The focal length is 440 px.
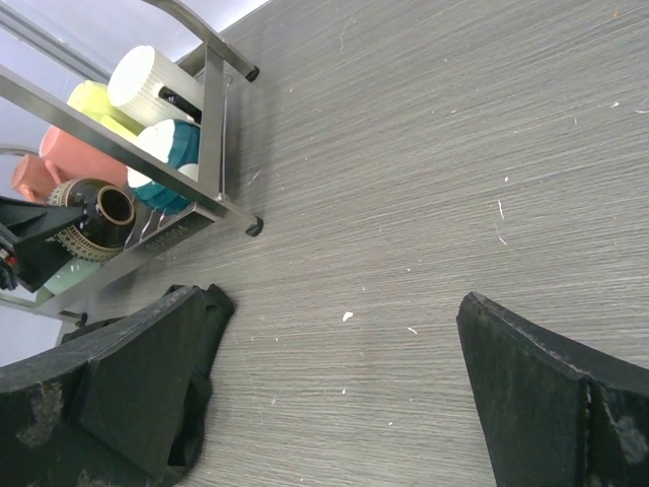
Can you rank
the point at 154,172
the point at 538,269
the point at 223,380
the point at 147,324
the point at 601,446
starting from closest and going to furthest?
the point at 601,446
the point at 147,324
the point at 538,269
the point at 154,172
the point at 223,380

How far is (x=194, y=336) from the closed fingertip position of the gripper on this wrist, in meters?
0.046

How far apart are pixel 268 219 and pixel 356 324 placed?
0.590 feet

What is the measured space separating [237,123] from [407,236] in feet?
1.136

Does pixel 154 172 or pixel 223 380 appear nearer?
pixel 154 172

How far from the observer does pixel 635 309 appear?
0.251 metres

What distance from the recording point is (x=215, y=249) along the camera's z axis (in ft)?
1.760

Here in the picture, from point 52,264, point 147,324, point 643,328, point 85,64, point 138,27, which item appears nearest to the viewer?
point 147,324

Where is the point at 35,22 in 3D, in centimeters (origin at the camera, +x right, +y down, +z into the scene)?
(-53.7, -41.1, 83.1)

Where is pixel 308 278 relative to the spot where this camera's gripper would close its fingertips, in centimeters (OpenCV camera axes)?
(-1.6, 1.4, 27.5)

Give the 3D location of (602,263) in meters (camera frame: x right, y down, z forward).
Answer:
(0.176, 0.013, 0.270)

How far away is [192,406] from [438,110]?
14.44 inches

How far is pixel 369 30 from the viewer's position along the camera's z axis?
0.502 meters

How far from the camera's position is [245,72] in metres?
0.622

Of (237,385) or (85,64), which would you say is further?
(85,64)

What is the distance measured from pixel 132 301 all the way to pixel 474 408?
49.4 centimetres

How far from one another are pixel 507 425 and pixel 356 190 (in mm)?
335

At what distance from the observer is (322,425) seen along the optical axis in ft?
1.166

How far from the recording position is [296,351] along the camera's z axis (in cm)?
40.1

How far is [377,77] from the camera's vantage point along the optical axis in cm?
46.5

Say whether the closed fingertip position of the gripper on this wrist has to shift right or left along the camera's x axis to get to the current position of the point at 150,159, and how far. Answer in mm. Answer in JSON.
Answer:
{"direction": "left", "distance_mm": 159}

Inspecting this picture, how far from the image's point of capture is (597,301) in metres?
0.264

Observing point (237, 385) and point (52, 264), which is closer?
point (237, 385)

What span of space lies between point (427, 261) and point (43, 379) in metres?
0.305

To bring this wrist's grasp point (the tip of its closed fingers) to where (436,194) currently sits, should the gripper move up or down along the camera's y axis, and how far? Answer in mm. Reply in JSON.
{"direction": "up", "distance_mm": 61}

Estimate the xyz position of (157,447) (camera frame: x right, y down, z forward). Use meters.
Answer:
(-0.044, 0.053, 0.114)

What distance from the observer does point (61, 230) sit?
48.6 centimetres
